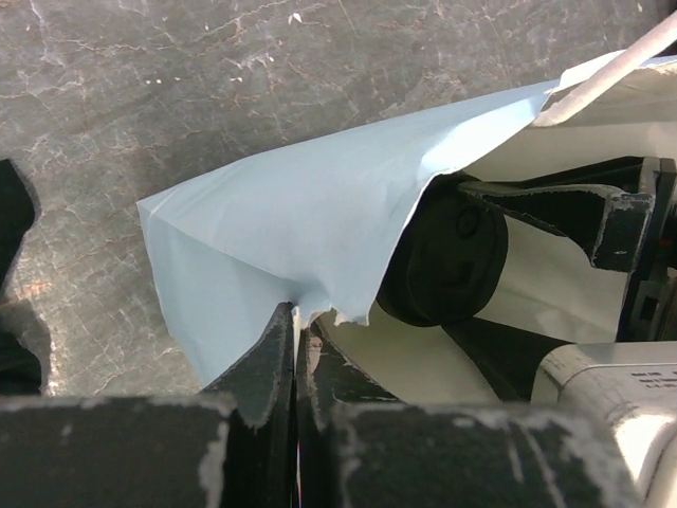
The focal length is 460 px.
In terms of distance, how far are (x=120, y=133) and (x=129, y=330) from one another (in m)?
0.14

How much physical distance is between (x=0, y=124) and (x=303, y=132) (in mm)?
212

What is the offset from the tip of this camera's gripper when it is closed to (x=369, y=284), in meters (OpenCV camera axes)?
(0.023, -0.010, -0.016)

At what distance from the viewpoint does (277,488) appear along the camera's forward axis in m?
0.06

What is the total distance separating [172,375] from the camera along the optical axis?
1.104ft

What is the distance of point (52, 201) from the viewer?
0.29 m

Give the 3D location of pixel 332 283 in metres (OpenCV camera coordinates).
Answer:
(-0.002, 0.009, 0.142)

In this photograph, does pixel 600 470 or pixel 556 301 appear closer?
pixel 600 470

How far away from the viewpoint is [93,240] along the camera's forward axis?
30.6 centimetres

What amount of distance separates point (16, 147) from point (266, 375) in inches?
11.50

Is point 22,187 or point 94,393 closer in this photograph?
point 22,187

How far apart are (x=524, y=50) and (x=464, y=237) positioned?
0.33 meters

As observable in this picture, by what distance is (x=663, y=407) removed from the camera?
86 millimetres

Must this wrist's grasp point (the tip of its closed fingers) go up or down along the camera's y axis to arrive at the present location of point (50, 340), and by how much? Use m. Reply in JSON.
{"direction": "down", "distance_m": 0.040}

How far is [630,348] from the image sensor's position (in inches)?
4.28

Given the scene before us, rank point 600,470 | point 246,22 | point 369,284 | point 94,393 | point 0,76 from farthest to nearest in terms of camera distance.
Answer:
point 246,22, point 94,393, point 0,76, point 369,284, point 600,470

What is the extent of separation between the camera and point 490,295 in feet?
0.88

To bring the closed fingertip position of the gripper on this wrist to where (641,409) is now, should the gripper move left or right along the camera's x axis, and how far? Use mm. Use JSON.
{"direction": "right", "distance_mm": 68}

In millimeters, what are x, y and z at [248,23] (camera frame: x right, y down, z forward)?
(-70, -177, 346)

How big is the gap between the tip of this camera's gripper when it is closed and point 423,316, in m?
0.12

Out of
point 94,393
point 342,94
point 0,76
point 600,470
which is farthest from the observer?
point 342,94

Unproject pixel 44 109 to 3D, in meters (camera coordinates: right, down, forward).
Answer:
(-0.195, -0.096, 0.287)

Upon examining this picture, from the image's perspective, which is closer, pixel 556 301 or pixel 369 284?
pixel 369 284

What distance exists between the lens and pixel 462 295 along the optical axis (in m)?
0.26

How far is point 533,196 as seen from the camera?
0.592 ft

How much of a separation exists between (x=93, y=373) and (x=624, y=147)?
338 mm

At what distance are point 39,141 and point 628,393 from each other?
336 mm
